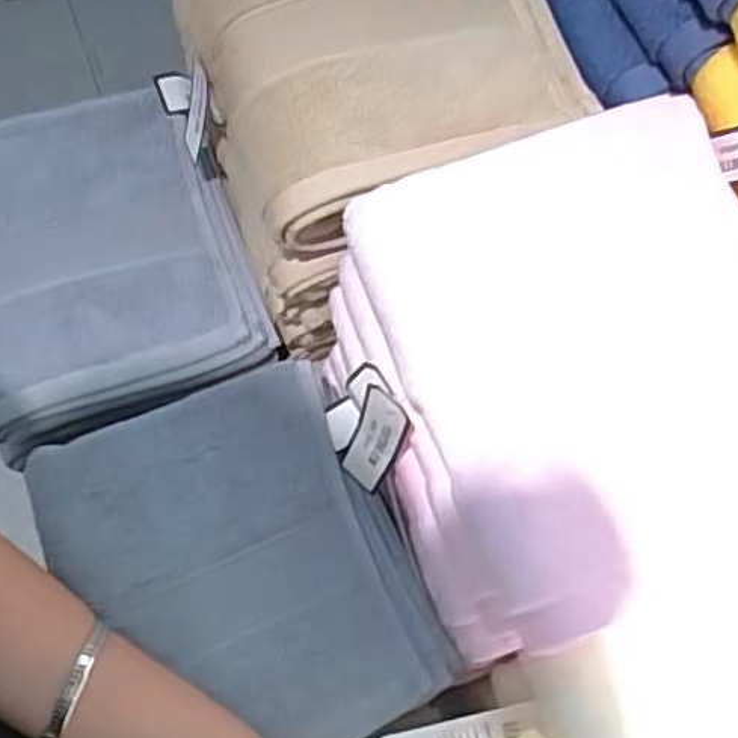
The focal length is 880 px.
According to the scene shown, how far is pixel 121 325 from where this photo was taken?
20.03 inches

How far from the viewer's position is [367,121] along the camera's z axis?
1.329ft

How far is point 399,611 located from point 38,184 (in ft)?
1.066

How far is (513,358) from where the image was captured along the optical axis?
0.460m

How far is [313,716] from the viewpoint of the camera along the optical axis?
43.1cm

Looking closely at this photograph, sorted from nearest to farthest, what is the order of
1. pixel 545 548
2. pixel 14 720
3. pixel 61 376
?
pixel 545 548, pixel 14 720, pixel 61 376

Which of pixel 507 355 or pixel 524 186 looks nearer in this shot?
pixel 524 186

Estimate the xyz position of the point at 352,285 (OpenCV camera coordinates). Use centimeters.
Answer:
(-0.8, -3.9, 41.5)

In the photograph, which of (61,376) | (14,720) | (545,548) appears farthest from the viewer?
(61,376)

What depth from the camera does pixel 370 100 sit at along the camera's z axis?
1.340 ft

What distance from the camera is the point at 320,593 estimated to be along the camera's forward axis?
0.453 metres

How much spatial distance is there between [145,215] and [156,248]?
25mm

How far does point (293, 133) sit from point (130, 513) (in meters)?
0.205

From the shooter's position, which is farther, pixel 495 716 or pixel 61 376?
pixel 61 376

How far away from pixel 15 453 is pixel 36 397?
58 mm

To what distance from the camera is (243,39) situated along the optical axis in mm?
429

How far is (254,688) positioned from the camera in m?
0.431

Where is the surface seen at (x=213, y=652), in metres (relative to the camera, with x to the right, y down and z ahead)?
(-0.078, 0.141, 0.434)

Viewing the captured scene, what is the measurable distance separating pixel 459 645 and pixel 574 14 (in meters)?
0.333

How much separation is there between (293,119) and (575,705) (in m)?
0.292

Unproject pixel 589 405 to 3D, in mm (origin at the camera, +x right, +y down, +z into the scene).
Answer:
(114, 19, 468)

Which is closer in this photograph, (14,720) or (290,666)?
(14,720)

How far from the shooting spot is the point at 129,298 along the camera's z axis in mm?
516
